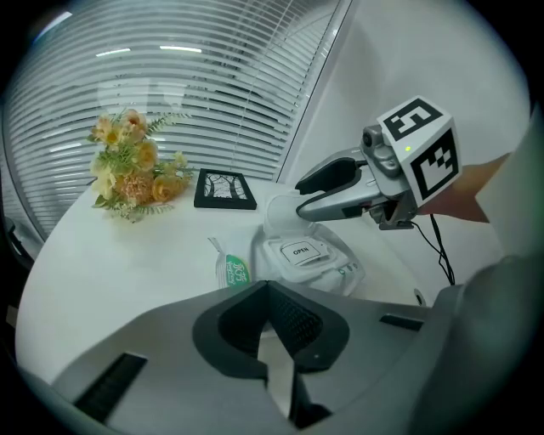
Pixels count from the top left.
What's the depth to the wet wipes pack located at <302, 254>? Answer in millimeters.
138 mm
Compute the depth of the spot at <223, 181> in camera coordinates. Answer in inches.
11.9 in
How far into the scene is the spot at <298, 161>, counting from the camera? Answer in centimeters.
43.1 cm
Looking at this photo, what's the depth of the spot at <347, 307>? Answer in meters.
0.054 m
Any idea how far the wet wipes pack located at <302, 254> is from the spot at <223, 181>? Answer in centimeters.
26.3 cm
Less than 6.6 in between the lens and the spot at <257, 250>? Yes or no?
Yes
